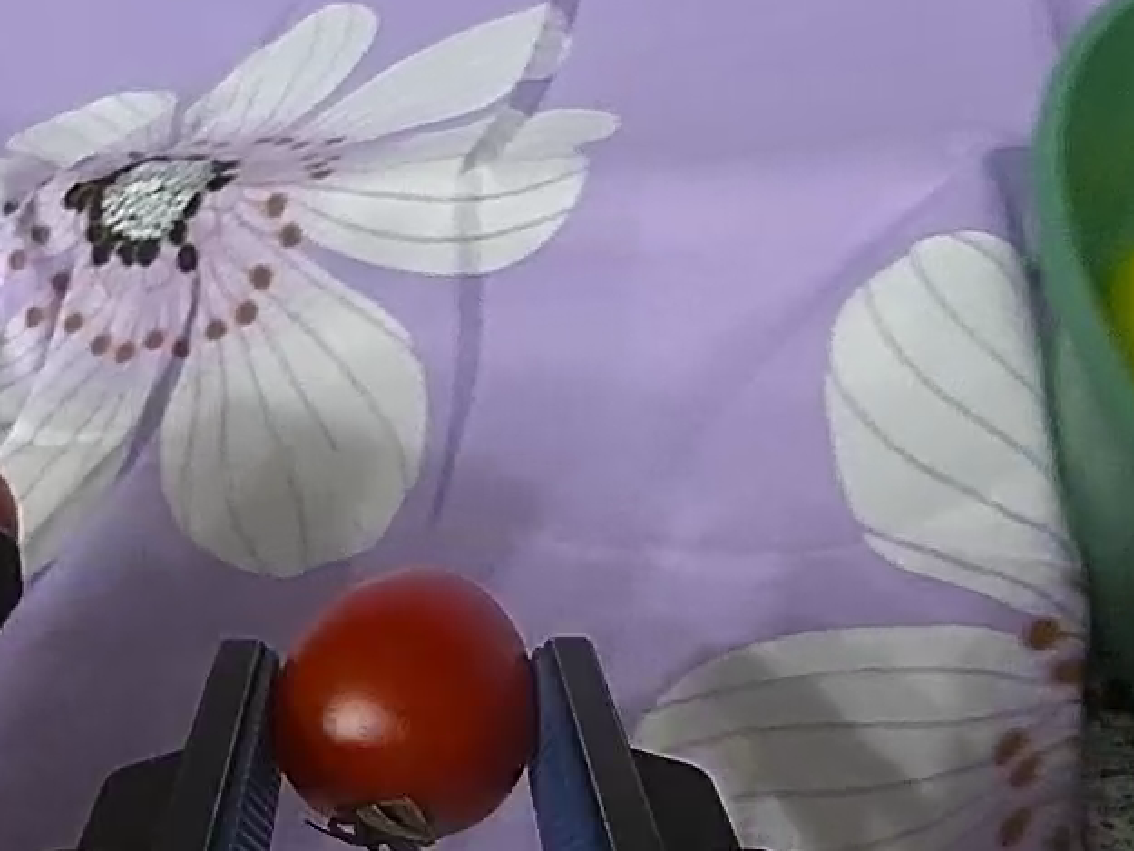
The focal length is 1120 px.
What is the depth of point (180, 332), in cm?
29.4
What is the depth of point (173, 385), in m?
0.29
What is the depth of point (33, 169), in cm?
32.9
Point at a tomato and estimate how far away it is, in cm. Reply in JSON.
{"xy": [405, 704], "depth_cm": 10.6}
